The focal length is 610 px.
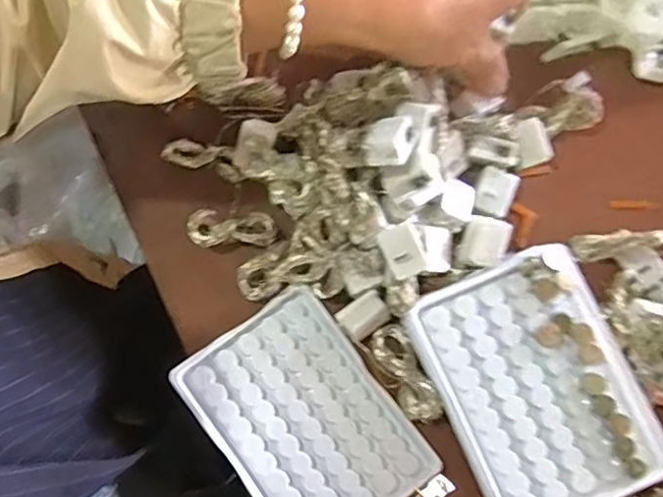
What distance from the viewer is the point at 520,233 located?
0.39 m

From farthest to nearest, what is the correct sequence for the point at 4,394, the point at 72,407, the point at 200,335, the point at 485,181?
1. the point at 485,181
2. the point at 200,335
3. the point at 72,407
4. the point at 4,394

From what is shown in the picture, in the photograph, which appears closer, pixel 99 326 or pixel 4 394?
pixel 4 394

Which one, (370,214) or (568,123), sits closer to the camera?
(370,214)

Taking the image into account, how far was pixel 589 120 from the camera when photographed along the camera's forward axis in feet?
1.31

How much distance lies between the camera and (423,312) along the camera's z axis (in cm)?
34.6

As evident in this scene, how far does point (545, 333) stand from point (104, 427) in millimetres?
251

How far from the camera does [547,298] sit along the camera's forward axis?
1.165 ft

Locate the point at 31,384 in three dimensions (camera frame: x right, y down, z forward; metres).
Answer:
(-0.141, 0.064, 0.266)

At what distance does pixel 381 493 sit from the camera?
341 millimetres

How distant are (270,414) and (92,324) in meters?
0.13

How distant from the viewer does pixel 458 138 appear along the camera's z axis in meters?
0.37

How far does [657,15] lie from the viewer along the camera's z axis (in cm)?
39.7

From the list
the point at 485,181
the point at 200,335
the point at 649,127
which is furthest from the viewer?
the point at 649,127

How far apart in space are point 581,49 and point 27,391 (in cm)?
38.4

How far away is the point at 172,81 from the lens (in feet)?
0.91

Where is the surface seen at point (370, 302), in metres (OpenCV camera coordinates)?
(0.020, 0.030, 0.348)

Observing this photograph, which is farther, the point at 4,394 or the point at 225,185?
the point at 225,185

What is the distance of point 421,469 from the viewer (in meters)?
0.35

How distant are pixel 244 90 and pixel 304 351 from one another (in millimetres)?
159

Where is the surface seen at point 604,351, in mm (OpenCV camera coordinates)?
(143, 56, 356)

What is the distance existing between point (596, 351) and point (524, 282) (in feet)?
0.17

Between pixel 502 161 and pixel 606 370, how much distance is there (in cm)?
12.8
